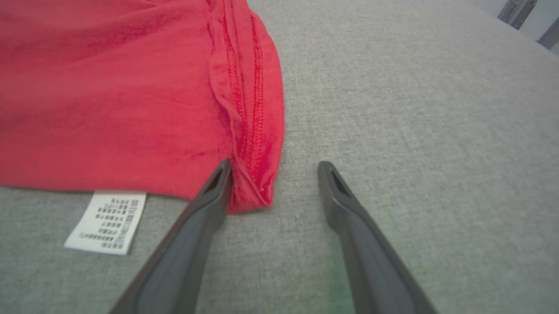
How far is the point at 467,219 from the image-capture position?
90 millimetres

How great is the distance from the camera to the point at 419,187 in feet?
0.316

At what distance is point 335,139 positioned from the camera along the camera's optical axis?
0.360 ft

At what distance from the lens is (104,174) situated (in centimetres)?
10.3

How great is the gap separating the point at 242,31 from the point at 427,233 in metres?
0.173

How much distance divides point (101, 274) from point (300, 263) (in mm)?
76

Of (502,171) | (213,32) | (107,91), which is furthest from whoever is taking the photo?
(213,32)

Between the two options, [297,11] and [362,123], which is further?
[297,11]

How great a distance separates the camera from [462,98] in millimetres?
129

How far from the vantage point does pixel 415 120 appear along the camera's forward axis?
117 millimetres

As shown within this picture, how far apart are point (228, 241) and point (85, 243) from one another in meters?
0.059

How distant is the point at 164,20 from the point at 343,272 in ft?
0.714

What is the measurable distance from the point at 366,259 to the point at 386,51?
0.156 m

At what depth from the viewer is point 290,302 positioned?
0.247 ft

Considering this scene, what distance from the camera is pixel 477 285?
0.256 ft

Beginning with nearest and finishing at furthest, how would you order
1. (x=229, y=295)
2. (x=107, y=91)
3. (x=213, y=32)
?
(x=229, y=295), (x=107, y=91), (x=213, y=32)

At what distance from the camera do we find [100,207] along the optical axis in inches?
3.64

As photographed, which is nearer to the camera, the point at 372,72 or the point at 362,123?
the point at 362,123

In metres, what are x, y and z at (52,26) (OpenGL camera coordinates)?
(-0.175, 0.112, -0.151)

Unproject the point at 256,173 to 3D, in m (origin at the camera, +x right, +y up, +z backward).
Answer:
(-0.012, 0.000, -0.106)

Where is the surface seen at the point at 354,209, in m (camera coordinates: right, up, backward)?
(0.027, -0.013, -0.079)

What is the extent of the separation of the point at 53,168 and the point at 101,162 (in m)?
0.024
